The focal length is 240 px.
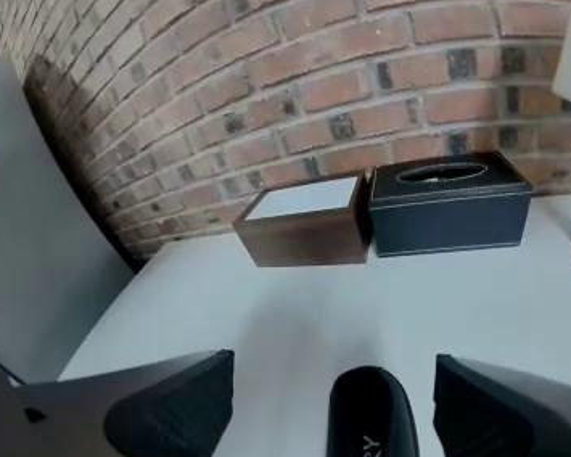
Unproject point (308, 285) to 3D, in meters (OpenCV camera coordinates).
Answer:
(0.033, 0.087, 0.361)

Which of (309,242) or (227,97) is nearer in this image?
(309,242)

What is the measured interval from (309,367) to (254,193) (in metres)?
0.365

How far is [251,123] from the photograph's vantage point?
42.5 cm

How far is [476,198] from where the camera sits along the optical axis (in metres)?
0.228

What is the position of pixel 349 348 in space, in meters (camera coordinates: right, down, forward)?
(0.069, 0.137, 0.251)

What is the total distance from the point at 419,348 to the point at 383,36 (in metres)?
0.402

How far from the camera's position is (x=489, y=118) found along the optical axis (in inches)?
10.50

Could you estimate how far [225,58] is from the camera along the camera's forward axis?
0.368 m

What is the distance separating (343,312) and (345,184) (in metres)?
0.204

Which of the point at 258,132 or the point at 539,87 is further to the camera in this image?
the point at 258,132

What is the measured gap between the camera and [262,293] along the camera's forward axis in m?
0.388

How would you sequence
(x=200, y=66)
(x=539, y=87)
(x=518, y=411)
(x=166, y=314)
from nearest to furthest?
(x=518, y=411) → (x=539, y=87) → (x=200, y=66) → (x=166, y=314)

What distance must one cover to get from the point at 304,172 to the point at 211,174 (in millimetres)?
213

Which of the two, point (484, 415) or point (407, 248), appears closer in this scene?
point (484, 415)

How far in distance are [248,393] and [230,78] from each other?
18.40 inches

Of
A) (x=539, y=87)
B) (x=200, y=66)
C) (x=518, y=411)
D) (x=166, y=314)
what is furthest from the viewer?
(x=166, y=314)

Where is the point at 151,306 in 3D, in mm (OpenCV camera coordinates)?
(-289, 161, 492)

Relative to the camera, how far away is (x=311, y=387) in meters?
0.233

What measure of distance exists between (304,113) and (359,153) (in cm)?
11.3

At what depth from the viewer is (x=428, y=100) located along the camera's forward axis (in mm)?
294

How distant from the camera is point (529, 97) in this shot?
8.64 inches

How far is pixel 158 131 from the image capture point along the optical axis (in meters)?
0.509
